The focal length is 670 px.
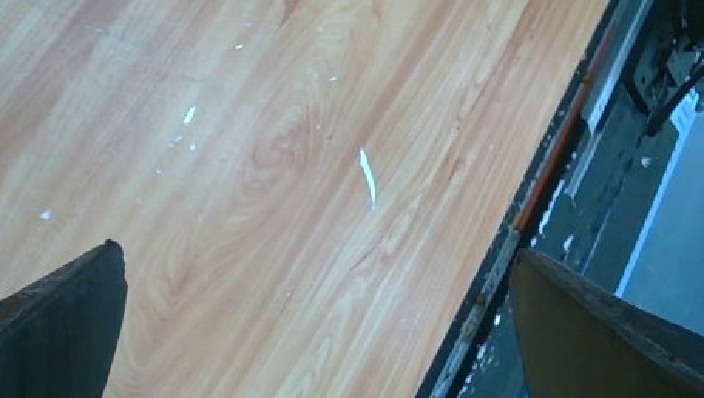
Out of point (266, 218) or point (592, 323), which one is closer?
point (592, 323)

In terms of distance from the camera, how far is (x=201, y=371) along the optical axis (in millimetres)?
298

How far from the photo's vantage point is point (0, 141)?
0.232 meters

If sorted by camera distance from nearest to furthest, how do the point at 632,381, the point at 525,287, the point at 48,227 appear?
the point at 632,381
the point at 525,287
the point at 48,227

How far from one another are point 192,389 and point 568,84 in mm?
316

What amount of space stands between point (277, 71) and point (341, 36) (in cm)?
4.3

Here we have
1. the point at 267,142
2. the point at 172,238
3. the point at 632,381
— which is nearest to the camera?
the point at 632,381

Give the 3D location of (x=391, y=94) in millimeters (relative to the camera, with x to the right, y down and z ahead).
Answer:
(20, -55, 352)

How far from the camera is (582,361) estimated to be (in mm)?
111

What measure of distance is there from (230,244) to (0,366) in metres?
0.212

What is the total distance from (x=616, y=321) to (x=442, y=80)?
287 millimetres

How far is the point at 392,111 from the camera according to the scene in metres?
0.354

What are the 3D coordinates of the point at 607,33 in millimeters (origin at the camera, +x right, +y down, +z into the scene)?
(182, -119, 481)

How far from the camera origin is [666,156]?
554 mm

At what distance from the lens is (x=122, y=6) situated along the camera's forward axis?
25.4 centimetres

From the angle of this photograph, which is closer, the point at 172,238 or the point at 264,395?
the point at 172,238

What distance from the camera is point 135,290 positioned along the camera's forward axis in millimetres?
272

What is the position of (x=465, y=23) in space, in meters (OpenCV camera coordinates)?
(0.065, -0.100, 0.383)

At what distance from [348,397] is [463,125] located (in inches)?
6.57

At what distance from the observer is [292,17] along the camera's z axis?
1.006 ft

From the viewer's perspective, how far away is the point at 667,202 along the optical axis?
22.35 inches

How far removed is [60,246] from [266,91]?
11.1cm

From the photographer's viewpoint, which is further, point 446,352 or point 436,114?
point 446,352
